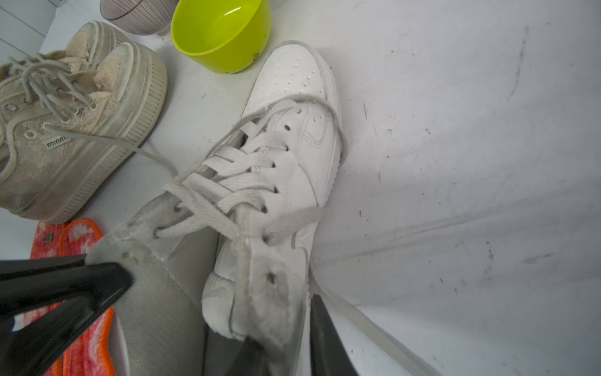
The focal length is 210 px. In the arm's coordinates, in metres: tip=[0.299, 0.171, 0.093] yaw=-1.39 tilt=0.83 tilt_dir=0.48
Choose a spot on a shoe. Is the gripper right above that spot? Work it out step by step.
Shoe: pixel (251, 193)
Going straight down, the gripper lands at: (293, 308)
Offset right in the image: about -0.018 m
Offset up in the image: about 0.048 m
Image right, in the arm's axes = (cos(yaw), sin(yaw)) = (cos(-1.39), sin(-1.39)) = (0.180, -0.984)
Image up, in the arm's axes = (-sin(yaw), cos(yaw)) = (0.984, 0.180)
Move = offset right * image right + offset up * image up = -0.018 * (0.180, -0.984) + 0.048 * (0.984, 0.180) = (0.044, 0.026) m
Goal = tip + move = (0.299, 0.171) + (0.044, 0.026) = (0.343, 0.197) m
Length of the move = sqrt(0.044^2 + 0.026^2) = 0.051 m
Lined up (within 0.02 m)? 0.051 >= 0.02, so no
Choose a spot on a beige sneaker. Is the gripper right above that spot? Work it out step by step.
Beige sneaker: pixel (88, 115)
Going straight down, the gripper lands at: (293, 308)
Offset right in the image: about -0.250 m
Offset up in the image: about 0.165 m
Image right, in the arm's axes = (cos(yaw), sin(yaw)) = (cos(-1.39), sin(-1.39)) = (0.180, -0.984)
Image up, in the arm's axes = (-sin(yaw), cos(yaw)) = (0.984, 0.180)
Move = offset right * image right + offset up * image up = -0.250 * (0.180, -0.984) + 0.165 * (0.984, 0.180) = (0.117, 0.276) m
Goal = tip + move = (0.299, 0.171) + (0.117, 0.276) = (0.416, 0.447) m
Length of the move = sqrt(0.117^2 + 0.276^2) = 0.300 m
Lined up (within 0.02 m)? 0.300 >= 0.02, so no
